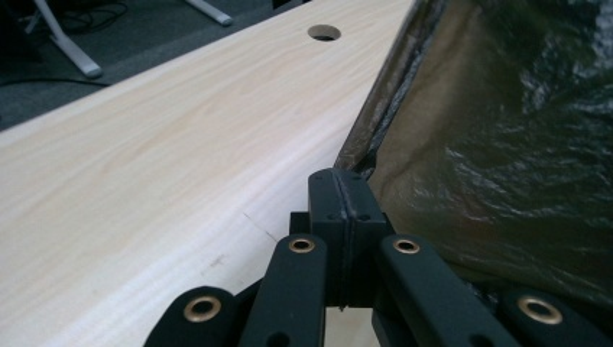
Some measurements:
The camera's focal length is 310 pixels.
Q: which is nearer, the spot at column 286, row 158 or the spot at column 195, row 73
A: the spot at column 286, row 158
Q: What's the range from the camera to the spot at column 35, row 331? A rough figure will do.
A: 204 millimeters
Q: Depth reading at the spot at column 229, row 100? A rough figure will do.
A: 357 millimeters
Q: closest to cam between the spot at column 58, row 310 and the spot at column 278, row 109?
A: the spot at column 58, row 310
Q: Distance of the spot at column 229, row 100 relative to the spot at column 126, row 298? A rough figure will do.
A: 223 millimeters
Q: how far is the spot at column 195, row 73 from the spot at column 278, row 109 in real life
A rough figure will do.
A: 122 millimeters
Q: Could you estimate how far the spot at column 126, row 298 is from the camera? A rough figure will do.
A: 220 millimeters
